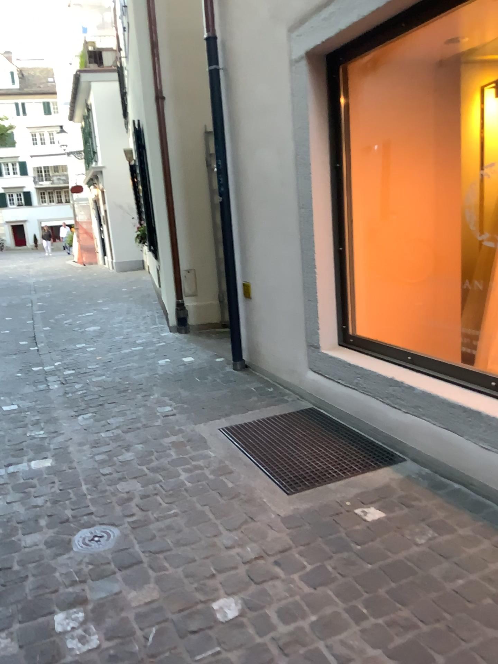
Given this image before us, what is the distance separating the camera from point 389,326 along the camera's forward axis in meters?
3.51

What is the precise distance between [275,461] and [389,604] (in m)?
1.13

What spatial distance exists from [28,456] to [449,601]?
227 centimetres

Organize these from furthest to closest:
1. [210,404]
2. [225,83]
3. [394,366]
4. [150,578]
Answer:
[225,83] > [210,404] > [394,366] > [150,578]

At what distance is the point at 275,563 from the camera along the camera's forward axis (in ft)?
6.48

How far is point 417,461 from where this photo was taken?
2.60 metres

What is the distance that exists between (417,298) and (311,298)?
0.73m

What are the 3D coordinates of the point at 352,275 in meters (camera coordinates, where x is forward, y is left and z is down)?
(3.36, -0.64, -0.30)

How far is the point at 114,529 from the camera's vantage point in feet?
7.40

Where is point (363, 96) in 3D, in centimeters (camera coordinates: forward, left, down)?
(319, -67, -132)

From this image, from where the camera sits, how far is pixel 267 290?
12.9 ft

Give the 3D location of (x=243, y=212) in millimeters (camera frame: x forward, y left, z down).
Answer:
(4102, 30, -834)

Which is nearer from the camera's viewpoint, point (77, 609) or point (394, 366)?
point (77, 609)

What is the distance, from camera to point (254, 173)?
3.85 metres

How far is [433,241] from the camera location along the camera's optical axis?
356cm

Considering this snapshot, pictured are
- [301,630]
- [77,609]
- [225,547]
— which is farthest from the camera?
[225,547]

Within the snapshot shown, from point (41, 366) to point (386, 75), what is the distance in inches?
145

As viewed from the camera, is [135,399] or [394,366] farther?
[135,399]

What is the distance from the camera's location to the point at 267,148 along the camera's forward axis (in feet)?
11.8

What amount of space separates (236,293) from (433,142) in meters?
1.80

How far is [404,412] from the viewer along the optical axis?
267cm

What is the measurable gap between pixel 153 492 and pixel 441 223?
2.44 m

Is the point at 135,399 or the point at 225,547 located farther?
the point at 135,399
